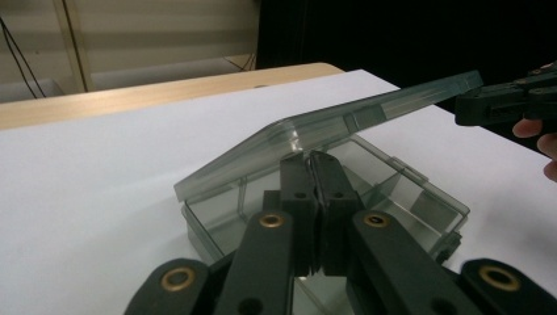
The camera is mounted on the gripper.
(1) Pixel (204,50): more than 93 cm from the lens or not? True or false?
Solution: True.
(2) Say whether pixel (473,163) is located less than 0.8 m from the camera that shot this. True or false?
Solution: True.
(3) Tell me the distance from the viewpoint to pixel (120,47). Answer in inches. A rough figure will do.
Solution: 52 in.
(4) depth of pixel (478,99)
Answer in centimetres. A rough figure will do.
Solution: 20 cm.
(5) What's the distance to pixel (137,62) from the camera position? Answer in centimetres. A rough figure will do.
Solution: 142 cm.
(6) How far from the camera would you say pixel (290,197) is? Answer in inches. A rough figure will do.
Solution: 3 in.
